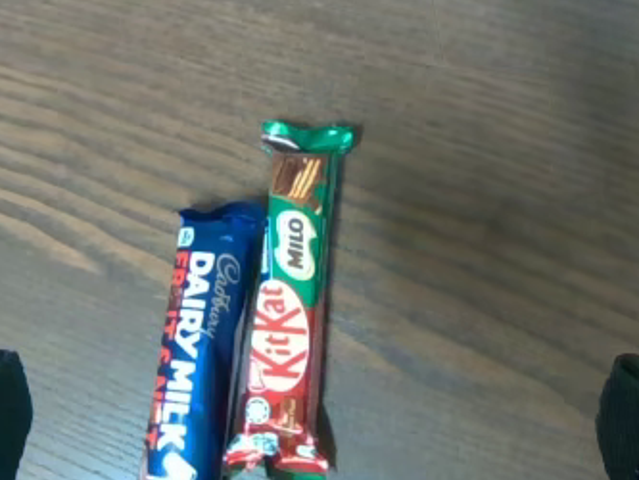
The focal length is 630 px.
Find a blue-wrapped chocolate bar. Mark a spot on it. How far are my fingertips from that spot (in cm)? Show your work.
Where the fingertips would meet: at (301, 387), depth ≈ 9.5 cm
Blue-wrapped chocolate bar: at (219, 233), depth ≈ 25.1 cm
Ahead = object depth - fingertip depth = 25.1 - 9.5 = 15.6 cm
Right of the fingertips ≈ -3.4 cm
Down from the fingertips ≈ -0.7 cm
Straight-line distance = √(ahead² + right² + down²) = √(15.6² + (-3.4)² + (-0.7)²) = 16.0 cm
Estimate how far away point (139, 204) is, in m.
0.280
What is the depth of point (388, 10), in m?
0.302
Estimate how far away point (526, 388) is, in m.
0.241
